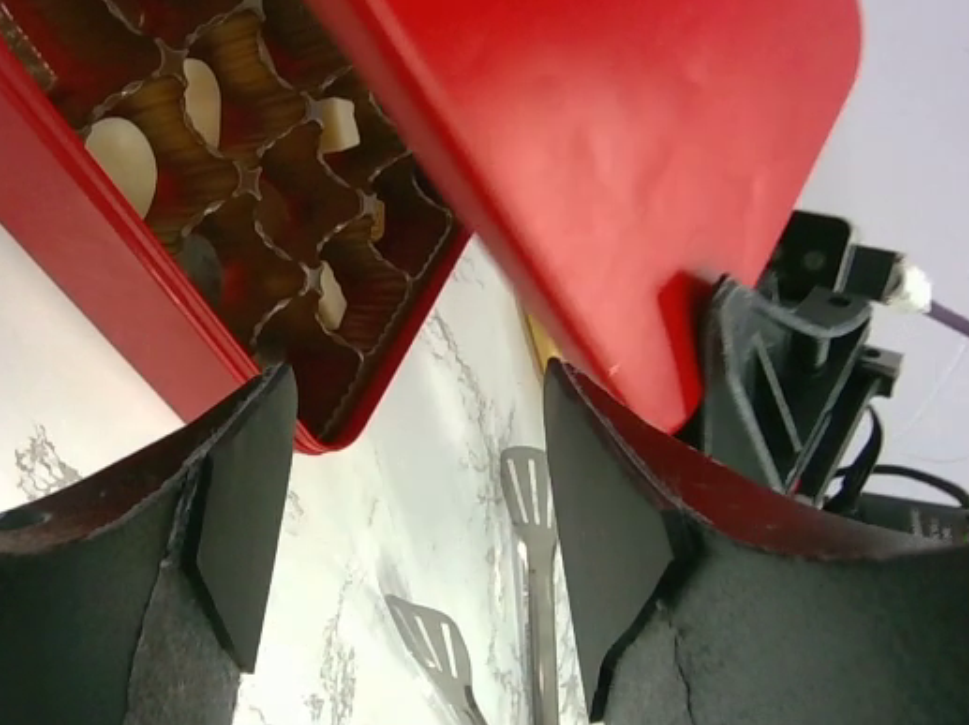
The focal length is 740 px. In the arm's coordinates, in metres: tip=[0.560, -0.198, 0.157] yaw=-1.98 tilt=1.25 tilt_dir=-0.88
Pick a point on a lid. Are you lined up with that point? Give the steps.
Lid: at (602, 27)
Going straight down, the gripper lands at: (58, 380)
Gap right in the picture ≈ 0.029 m
Gap up in the picture ≈ 0.078 m
Picture right, in the arm's axes = (cos(yaw), sin(yaw)) = (cos(-1.98), sin(-1.98)) = (-0.398, -0.917)
Picture up, in the arm's axes = (-sin(yaw), cos(yaw)) = (0.917, -0.398)
Move = gap right * picture right + gap up * picture up = 0.029 * (-0.398, -0.917) + 0.078 * (0.917, -0.398) = (0.060, -0.058) m
Goal = tip + move = (0.560, -0.198) + (0.060, -0.058) = (0.620, -0.256) m
Length of the move = sqrt(0.060^2 + (-0.058)^2) = 0.083 m
Lined up (within 0.02 m)? 0.083 >= 0.02, so no
